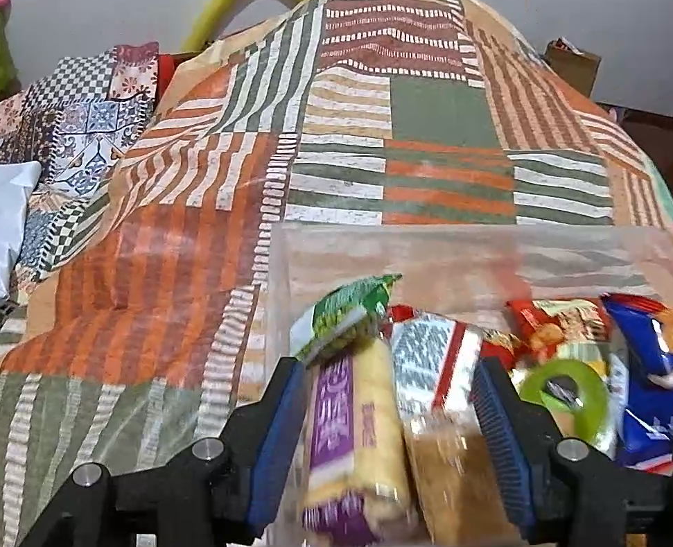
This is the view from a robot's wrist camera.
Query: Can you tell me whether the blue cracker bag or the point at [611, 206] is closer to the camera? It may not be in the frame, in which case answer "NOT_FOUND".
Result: The closer one is the blue cracker bag.
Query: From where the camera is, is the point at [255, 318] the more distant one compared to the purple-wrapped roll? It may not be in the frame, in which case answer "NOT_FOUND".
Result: Yep.
